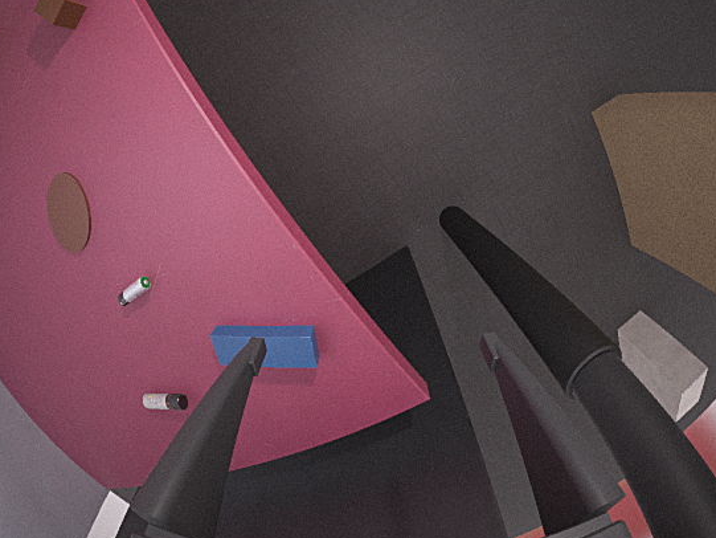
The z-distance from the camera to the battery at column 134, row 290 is 10 in.
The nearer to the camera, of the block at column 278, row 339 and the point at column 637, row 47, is the block at column 278, row 339.
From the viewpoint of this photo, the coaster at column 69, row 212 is 9 in away.
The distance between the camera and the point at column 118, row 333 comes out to 12 in.
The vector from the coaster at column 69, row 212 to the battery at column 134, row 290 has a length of 5 in.
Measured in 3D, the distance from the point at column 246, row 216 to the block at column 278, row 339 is 4 in.
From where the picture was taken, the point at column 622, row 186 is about 34 in away.
